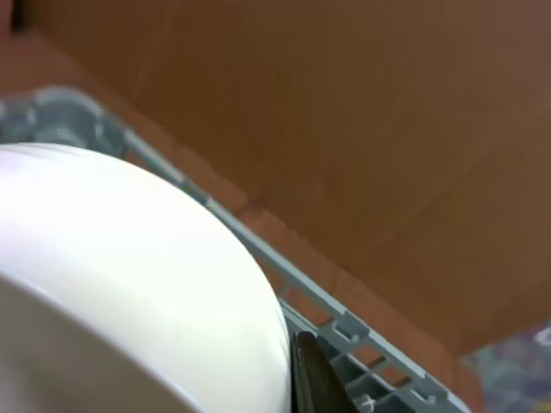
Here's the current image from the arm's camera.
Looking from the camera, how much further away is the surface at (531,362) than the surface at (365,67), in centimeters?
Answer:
by 10.7 centimetres
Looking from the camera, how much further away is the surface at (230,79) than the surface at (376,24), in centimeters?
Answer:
by 9.2 centimetres
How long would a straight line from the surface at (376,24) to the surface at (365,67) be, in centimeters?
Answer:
Straight line: 4.1 centimetres.
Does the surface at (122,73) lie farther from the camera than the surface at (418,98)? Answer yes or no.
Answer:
yes
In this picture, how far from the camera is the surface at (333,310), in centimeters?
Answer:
It's about 35.3 centimetres away.
